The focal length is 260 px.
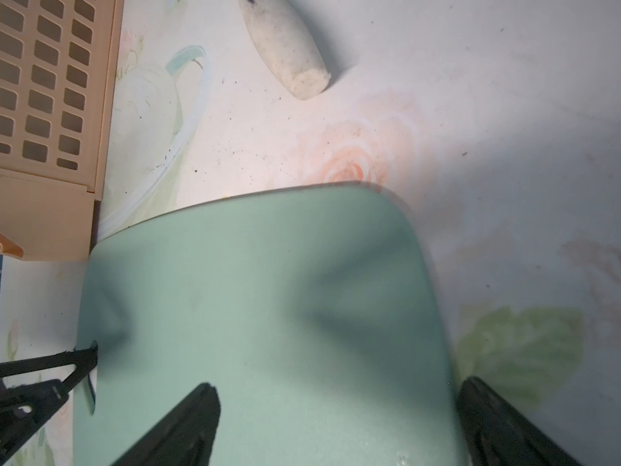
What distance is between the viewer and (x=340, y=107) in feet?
0.436

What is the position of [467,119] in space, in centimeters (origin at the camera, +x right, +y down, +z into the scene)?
(6.3, -4.2, 10.1)

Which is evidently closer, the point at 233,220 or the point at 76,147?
the point at 233,220

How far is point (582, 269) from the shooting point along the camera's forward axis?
7.9 centimetres

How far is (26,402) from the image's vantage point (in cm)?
19.0

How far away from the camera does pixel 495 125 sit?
0.096 metres

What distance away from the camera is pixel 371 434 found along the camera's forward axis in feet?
0.360

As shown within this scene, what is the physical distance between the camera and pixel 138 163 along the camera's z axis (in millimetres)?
239

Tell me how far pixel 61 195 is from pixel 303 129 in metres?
0.248

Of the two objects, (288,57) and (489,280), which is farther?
(288,57)

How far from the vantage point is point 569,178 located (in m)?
0.083

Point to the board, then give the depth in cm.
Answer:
[258,302], 15.0 cm

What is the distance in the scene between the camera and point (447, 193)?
102 mm

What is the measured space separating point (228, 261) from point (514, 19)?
17.2cm

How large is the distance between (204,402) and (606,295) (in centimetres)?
13.3

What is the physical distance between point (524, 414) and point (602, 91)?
0.339 ft

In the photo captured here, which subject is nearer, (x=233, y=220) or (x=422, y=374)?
(x=422, y=374)

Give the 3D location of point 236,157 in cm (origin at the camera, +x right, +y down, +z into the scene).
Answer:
(-4.6, -4.5, 17.1)
